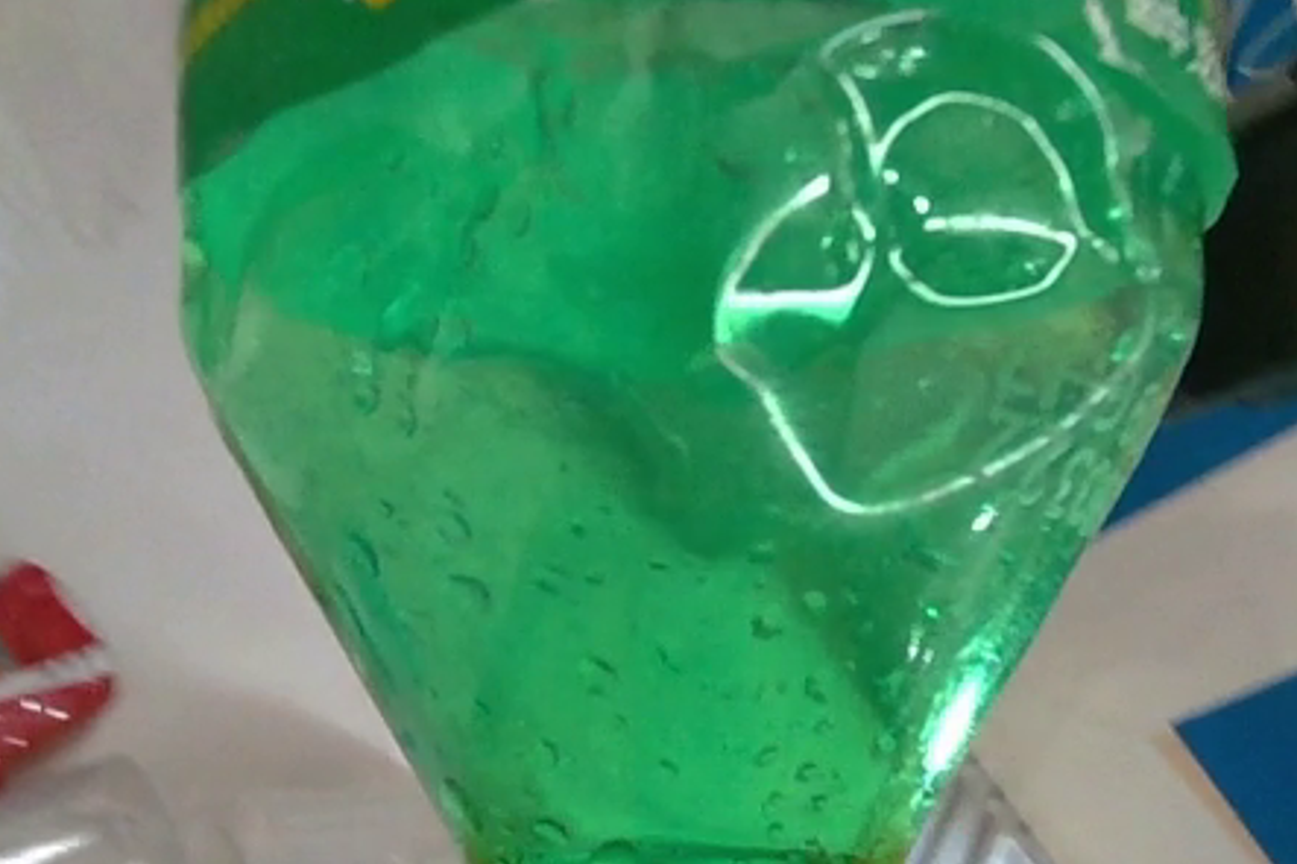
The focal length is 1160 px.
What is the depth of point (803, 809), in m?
0.073
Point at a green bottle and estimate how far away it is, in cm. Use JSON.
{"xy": [701, 209], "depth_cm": 6.3}
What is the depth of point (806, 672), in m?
0.070
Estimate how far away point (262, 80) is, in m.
0.068
